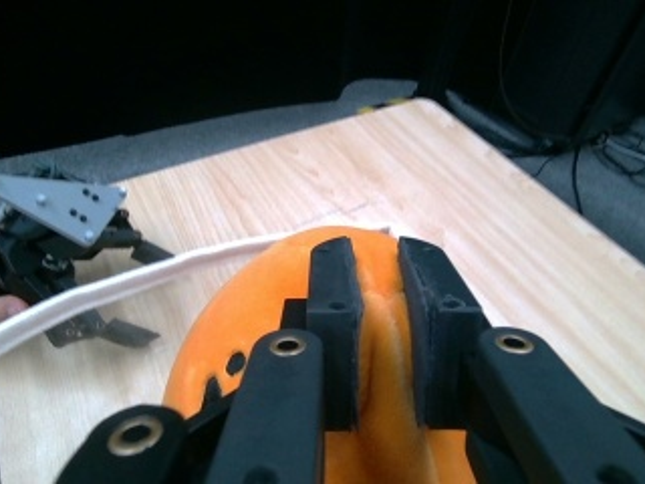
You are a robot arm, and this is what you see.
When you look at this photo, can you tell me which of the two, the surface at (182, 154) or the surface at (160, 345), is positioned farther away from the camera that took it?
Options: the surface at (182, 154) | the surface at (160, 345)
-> the surface at (182, 154)
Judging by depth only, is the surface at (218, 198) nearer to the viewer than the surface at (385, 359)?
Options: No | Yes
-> No
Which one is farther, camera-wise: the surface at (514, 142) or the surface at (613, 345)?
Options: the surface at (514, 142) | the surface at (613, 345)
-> the surface at (514, 142)
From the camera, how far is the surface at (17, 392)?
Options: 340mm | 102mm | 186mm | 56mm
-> 340mm
